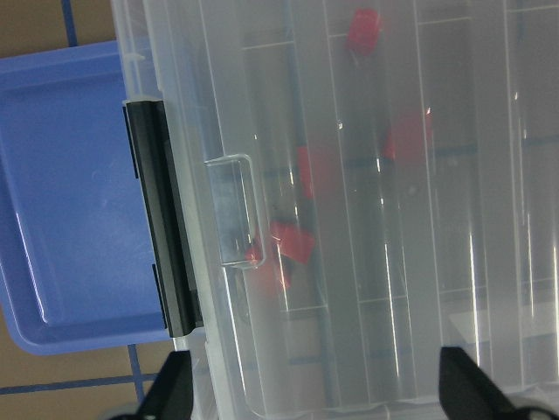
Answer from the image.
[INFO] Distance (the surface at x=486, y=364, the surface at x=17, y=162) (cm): 50.0
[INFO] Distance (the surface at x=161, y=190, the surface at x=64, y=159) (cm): 23.0
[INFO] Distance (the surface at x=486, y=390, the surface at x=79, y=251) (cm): 46.0
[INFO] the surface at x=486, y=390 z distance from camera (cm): 11.4
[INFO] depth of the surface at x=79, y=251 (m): 0.469
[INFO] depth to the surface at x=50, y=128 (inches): 17.5
